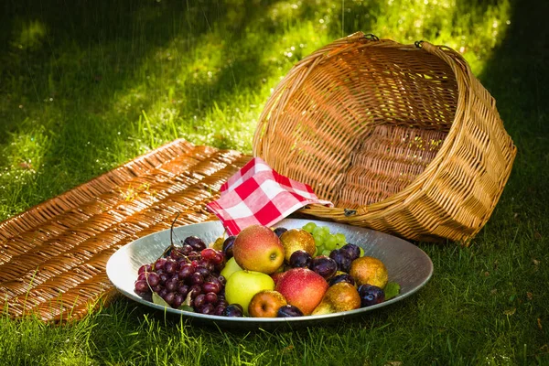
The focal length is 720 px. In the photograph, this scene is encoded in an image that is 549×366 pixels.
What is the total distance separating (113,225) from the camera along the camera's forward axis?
8.96 feet

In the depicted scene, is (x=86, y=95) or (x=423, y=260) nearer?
(x=423, y=260)

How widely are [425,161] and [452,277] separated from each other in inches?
30.0

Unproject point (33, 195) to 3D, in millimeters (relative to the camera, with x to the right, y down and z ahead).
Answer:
(-1055, 54, 3146)

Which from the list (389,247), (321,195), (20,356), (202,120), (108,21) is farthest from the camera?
(108,21)

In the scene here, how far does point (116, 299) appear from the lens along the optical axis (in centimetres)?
215

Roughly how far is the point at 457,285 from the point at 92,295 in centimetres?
112

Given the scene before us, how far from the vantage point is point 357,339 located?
1889 mm

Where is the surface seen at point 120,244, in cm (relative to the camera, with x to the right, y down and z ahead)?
(-55, 22, 258)

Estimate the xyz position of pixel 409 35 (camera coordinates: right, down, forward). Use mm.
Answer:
(921, -1008, 4906)

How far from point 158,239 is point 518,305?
3.66 ft

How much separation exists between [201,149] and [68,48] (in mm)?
1874

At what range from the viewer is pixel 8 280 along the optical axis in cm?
232

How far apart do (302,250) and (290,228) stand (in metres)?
0.39

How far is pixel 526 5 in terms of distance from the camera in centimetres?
513

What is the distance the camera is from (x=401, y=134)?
3.06 meters

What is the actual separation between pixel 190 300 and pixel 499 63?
327 cm

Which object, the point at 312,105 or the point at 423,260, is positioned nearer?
the point at 423,260

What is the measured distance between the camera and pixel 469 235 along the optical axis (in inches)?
98.0

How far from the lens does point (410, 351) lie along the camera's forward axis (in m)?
1.81

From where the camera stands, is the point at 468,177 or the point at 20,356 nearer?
the point at 20,356

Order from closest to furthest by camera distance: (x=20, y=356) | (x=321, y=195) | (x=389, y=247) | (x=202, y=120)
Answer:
(x=20, y=356) → (x=389, y=247) → (x=321, y=195) → (x=202, y=120)

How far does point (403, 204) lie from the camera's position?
2.24 m
